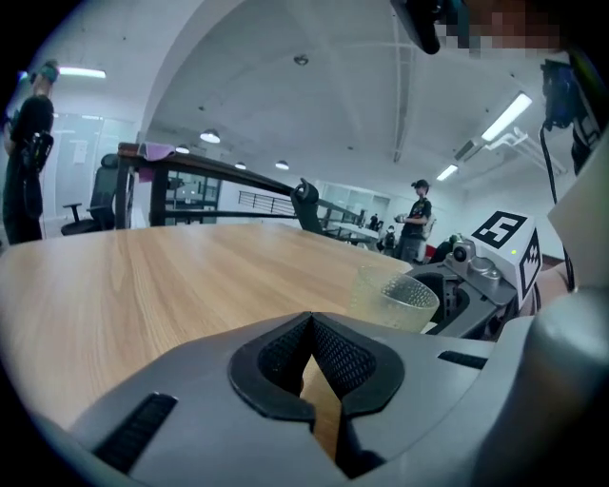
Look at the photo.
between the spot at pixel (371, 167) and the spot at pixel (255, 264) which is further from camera The spot at pixel (371, 167) is further.
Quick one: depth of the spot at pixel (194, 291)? Estimated at 17.9cm.
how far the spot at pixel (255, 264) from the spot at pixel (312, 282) About 13.4cm, straight-line.
